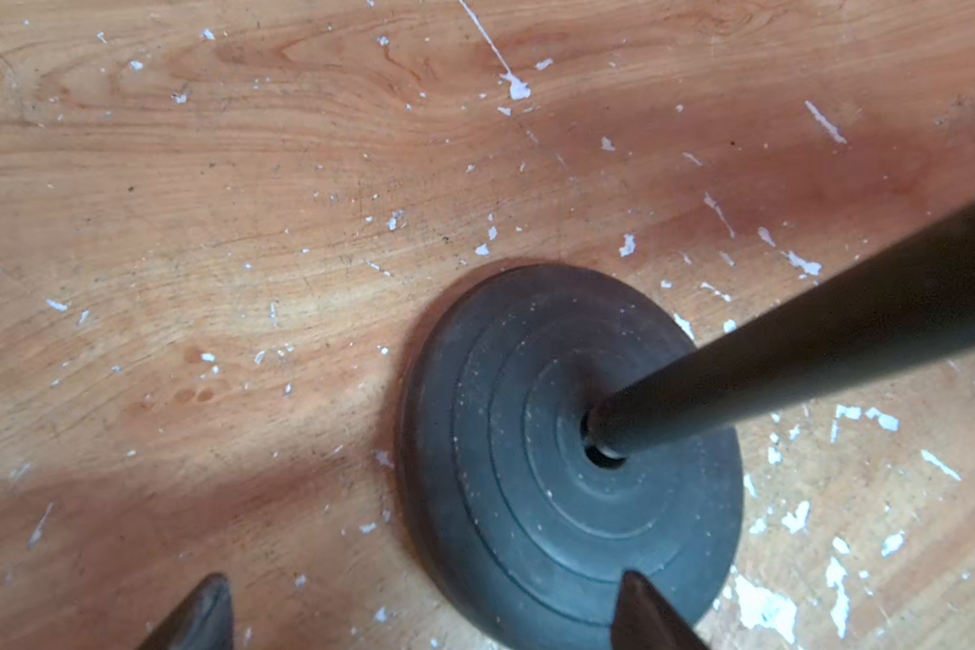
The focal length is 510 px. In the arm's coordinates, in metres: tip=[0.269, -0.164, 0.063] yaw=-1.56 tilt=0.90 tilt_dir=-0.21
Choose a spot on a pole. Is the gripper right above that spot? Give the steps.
Pole: pixel (868, 309)
Where the gripper would land: (375, 579)
Error right in the picture ~ 0.041 m
Error up in the picture ~ 0.035 m
Picture right, in the arm's axes = (cos(yaw), sin(yaw)) = (cos(-1.56), sin(-1.56)) = (0.011, -1.000)
Picture up, in the arm's axes = (-sin(yaw), cos(yaw)) = (1.000, 0.011)
Move = error right * picture right + error up * picture up = 0.041 * (0.011, -1.000) + 0.035 * (1.000, 0.011) = (0.035, -0.041) m
Goal = tip + move = (0.269, -0.164) + (0.035, -0.041) = (0.304, -0.205) m
Distance to move = sqrt(0.035**2 + (-0.041)**2) = 0.054 m
Lined up (within 0.02 m)? 0.054 >= 0.02, so no
